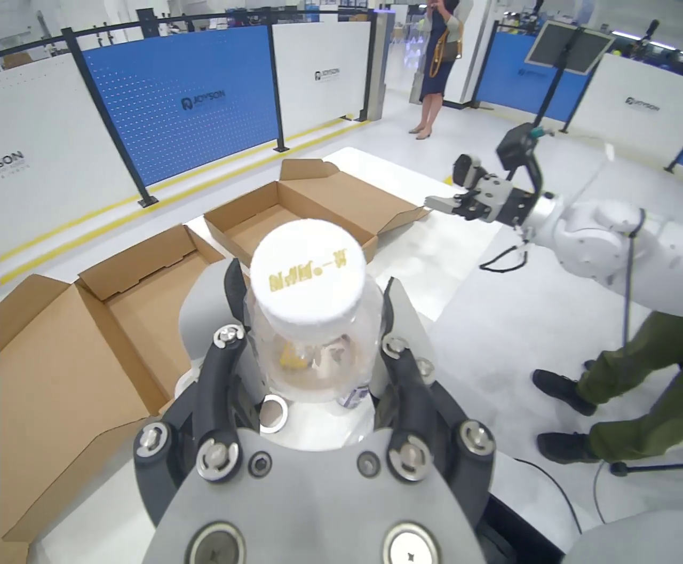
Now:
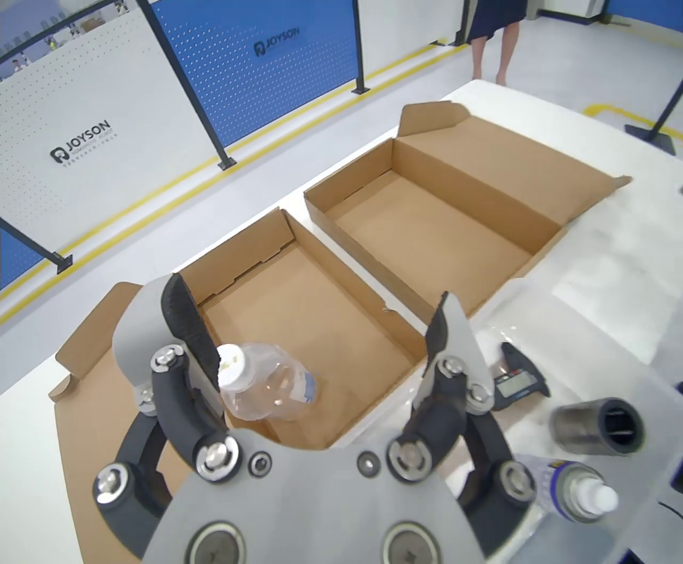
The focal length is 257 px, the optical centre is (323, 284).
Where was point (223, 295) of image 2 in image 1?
[128, 293]
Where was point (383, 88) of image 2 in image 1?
[300, 149]
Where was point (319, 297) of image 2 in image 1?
hidden
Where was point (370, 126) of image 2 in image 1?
hidden
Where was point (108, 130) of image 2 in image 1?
[20, 160]
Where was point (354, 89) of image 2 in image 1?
[275, 148]
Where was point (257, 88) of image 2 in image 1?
[183, 137]
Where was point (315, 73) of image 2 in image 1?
[239, 130]
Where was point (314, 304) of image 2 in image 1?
hidden
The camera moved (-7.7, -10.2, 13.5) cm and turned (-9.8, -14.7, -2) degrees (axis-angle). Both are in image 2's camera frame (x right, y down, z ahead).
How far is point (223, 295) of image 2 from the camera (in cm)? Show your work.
In image 1: (128, 293)
Lens distortion: small
Without the rotation = (128, 293) rotated by (9.8, 14.7, 2) degrees = (216, 246)
Disparity in y = 246 - 295 = -49 px
Pixels from centre = 246 - 284 = -38 px
Depth = (focal length * move down - pixels from centre * move ahead) / disparity = (257 * (-10.2) - (-38) * 13.5) / (-49) = (-2621.4 - (-513)) / (-49) = -2108.4 / (-49) = 43.0 cm
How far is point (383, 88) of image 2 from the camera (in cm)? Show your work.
In image 1: (300, 149)
Lens distortion: too large to triangulate
Estimated depth: about 246.7 cm
